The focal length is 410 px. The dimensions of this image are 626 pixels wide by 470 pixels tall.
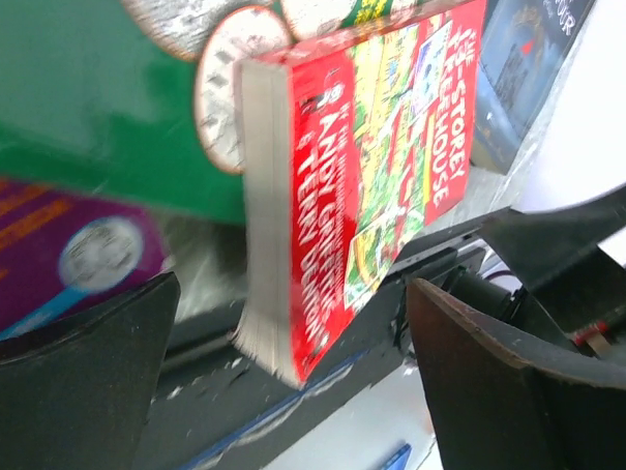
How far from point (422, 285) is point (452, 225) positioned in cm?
31.0

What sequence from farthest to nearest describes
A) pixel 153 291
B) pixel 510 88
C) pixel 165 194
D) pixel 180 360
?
pixel 510 88, pixel 180 360, pixel 153 291, pixel 165 194

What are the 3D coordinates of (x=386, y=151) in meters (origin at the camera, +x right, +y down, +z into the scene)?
(0.033, -0.037, 0.180)

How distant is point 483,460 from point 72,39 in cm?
11.2

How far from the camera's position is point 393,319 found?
381mm

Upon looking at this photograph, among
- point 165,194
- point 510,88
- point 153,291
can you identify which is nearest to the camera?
point 165,194

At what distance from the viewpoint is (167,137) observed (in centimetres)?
9.4

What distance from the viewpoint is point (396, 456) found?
608mm

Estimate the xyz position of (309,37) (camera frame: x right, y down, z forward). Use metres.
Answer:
(-0.001, -0.062, 0.128)

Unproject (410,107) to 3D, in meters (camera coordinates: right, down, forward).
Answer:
(0.045, -0.059, 0.186)

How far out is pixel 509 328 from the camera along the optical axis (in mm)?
97

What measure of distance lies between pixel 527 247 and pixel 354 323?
0.140 metres

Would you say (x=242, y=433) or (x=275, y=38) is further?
(x=242, y=433)

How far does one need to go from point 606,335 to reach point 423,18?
0.209 metres

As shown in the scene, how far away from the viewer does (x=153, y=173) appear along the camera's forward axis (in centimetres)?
9.5

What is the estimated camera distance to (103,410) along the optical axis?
0.096 metres

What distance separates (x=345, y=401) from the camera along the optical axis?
1.204ft

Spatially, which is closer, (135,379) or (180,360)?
(135,379)

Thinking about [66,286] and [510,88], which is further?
[510,88]

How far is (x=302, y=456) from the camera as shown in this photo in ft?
1.128

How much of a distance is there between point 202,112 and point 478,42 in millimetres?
212

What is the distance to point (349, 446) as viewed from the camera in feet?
1.417

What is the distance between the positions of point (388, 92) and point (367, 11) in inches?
1.25
